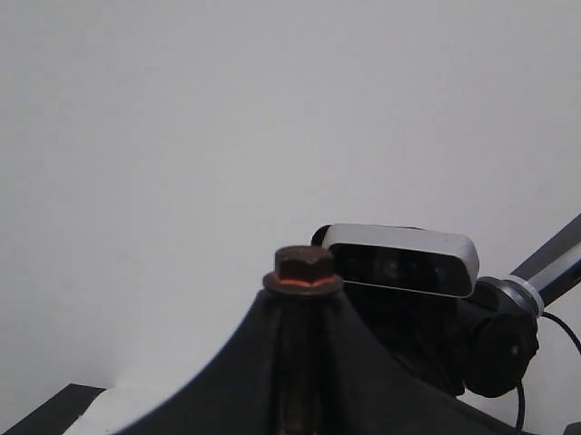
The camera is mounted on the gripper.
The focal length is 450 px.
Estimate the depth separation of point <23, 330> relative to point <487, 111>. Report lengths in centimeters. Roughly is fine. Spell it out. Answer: Thirteen centimetres.
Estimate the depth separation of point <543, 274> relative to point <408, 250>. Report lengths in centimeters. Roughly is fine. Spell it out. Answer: Eleven centimetres.
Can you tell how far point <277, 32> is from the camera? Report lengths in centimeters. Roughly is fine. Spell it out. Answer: Sixty-five centimetres.
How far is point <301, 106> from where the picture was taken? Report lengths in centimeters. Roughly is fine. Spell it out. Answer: Sixty-seven centimetres.
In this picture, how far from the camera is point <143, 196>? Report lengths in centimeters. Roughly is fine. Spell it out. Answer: Seventy-one centimetres.
